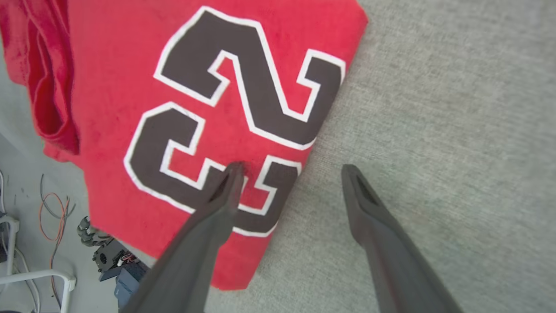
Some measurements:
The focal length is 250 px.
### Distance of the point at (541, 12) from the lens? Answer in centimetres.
8.3 centimetres

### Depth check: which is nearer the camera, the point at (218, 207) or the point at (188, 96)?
The point at (218, 207)

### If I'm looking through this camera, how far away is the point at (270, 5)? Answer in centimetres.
10.3 centimetres

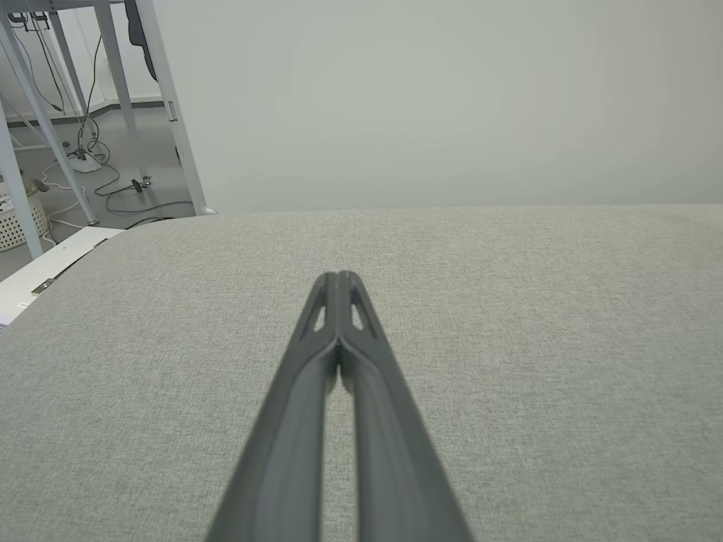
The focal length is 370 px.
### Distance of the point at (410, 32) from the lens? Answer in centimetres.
53.5 centimetres

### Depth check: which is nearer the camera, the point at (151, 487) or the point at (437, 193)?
The point at (151, 487)

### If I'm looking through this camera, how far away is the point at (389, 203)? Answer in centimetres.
71.0 centimetres

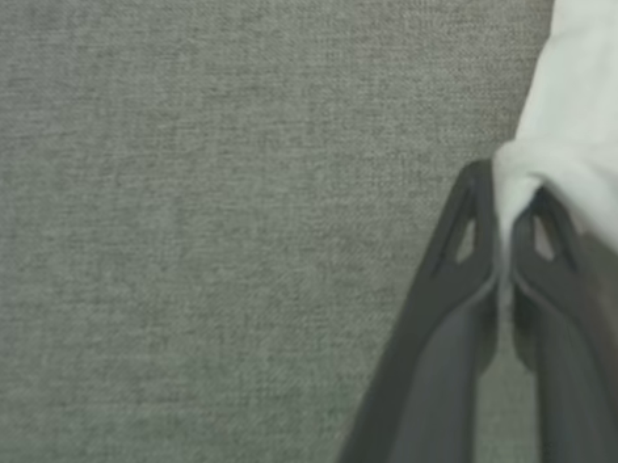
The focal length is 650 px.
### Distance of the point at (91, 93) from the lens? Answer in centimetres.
16.1 centimetres

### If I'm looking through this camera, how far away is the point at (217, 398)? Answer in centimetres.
14.1 centimetres

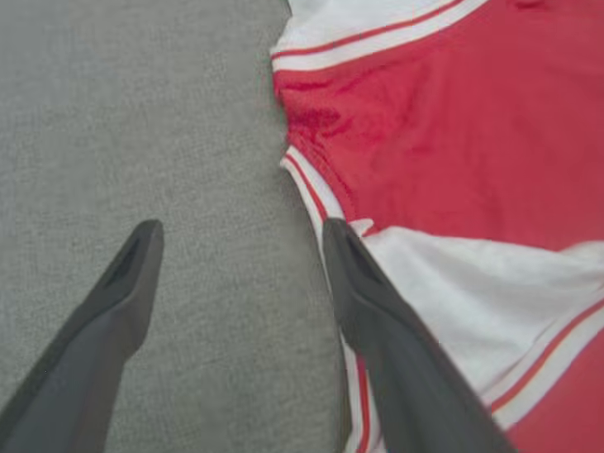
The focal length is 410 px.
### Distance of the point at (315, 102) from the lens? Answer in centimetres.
21.5 centimetres

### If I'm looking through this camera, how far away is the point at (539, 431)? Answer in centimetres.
19.5 centimetres

